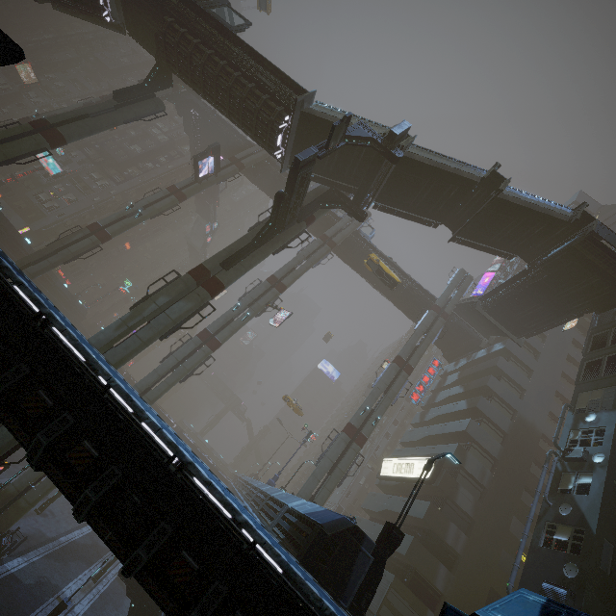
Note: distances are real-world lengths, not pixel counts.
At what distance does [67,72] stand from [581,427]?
9988 cm

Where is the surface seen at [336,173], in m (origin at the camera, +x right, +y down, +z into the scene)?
(2.16, -10.20, 23.41)

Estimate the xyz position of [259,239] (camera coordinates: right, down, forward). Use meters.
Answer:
(-3.18, -4.50, 20.12)

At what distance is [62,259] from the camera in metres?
27.9

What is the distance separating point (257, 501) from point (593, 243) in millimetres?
29685

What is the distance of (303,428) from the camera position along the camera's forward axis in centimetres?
3344

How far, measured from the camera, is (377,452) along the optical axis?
2103 inches

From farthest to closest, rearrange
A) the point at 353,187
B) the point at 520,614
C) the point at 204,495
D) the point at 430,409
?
the point at 430,409 > the point at 353,187 > the point at 204,495 > the point at 520,614

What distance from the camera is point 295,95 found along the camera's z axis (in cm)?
1967

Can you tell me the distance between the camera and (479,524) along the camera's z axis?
25953 mm

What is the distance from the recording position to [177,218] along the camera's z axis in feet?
237

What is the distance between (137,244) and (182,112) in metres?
35.2

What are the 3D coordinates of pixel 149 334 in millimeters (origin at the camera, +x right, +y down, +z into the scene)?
(-8458, 1414, 16453)

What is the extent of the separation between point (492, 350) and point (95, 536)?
4796cm

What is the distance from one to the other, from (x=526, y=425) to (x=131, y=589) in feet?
117

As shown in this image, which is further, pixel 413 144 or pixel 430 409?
pixel 430 409

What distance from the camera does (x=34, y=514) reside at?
85.6 feet

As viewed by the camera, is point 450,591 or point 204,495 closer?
point 204,495

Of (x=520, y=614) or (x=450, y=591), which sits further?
(x=450, y=591)

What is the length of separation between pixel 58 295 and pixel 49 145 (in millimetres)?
36825

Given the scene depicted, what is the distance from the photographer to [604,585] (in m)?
13.0

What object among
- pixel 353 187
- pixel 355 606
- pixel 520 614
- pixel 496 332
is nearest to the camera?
pixel 520 614

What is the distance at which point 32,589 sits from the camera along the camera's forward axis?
1980 centimetres
